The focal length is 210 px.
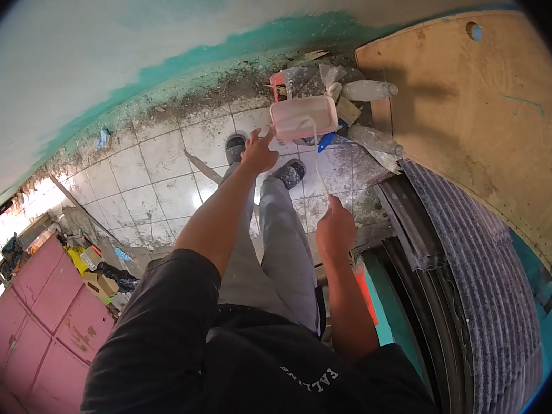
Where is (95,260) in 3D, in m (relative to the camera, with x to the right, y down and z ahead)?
(-1.600, 0.464, 1.332)

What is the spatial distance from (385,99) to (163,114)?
1.110m

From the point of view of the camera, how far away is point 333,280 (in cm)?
37.6

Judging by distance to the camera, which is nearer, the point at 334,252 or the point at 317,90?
the point at 334,252

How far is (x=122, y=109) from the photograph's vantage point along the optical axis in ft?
2.981

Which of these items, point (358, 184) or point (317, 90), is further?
point (358, 184)

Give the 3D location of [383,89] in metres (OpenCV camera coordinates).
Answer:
(0.225, -0.244, 0.350)

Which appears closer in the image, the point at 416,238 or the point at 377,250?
the point at 416,238

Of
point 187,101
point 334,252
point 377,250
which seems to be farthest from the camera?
point 377,250

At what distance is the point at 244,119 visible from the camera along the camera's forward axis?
1017 millimetres

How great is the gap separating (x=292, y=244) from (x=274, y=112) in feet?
1.442

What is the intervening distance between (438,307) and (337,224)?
2.787 ft

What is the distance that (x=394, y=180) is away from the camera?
46.59 inches

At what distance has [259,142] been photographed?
0.512 meters

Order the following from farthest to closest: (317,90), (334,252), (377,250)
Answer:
(377,250) > (317,90) > (334,252)

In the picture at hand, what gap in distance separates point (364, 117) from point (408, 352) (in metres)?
1.112

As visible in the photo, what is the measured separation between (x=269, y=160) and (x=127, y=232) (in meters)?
1.415

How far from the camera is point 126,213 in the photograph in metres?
1.250

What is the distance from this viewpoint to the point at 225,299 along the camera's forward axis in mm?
458

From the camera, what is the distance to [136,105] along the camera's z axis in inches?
36.50

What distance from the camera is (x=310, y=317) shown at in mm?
507

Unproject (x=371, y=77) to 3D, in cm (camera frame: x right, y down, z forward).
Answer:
(46.9, -62.7, 81.5)

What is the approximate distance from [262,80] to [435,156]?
0.843 m
